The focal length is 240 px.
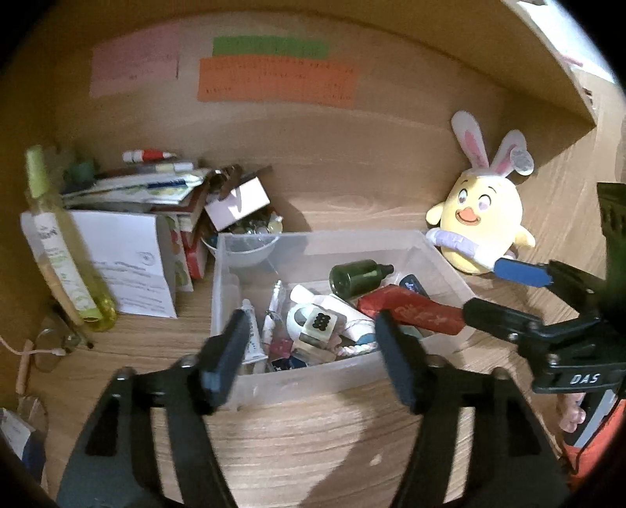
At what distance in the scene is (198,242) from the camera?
10.36 inches

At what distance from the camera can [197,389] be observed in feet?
0.206

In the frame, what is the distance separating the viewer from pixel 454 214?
1.129ft

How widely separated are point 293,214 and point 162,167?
0.684 ft

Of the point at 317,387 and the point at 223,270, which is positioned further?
the point at 223,270

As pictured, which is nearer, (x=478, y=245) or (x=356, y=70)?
(x=356, y=70)

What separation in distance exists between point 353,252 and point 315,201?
0.372ft

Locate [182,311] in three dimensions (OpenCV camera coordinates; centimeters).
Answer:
(-15.4, 7.0, 24.8)

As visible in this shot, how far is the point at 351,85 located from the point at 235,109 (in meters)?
0.159

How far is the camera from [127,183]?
0.624 ft

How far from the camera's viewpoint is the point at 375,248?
304mm

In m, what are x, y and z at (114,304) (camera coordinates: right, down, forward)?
(-0.246, 0.066, 0.218)

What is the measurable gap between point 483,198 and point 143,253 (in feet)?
1.453

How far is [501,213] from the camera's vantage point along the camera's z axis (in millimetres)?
279

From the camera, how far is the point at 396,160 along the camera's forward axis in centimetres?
35.1

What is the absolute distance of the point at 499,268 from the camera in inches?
6.57

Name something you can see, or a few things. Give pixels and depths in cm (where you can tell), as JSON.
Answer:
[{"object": "red envelope", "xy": [411, 313], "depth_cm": 22.4}, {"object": "dark green bottle", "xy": [358, 274], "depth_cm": 27.3}, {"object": "white tube", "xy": [254, 338]}, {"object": "clear plastic bin", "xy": [439, 261]}, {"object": "wooden worktop", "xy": [313, 430], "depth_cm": 16.6}, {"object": "yellow chick plush", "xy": [483, 223], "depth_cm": 29.6}]
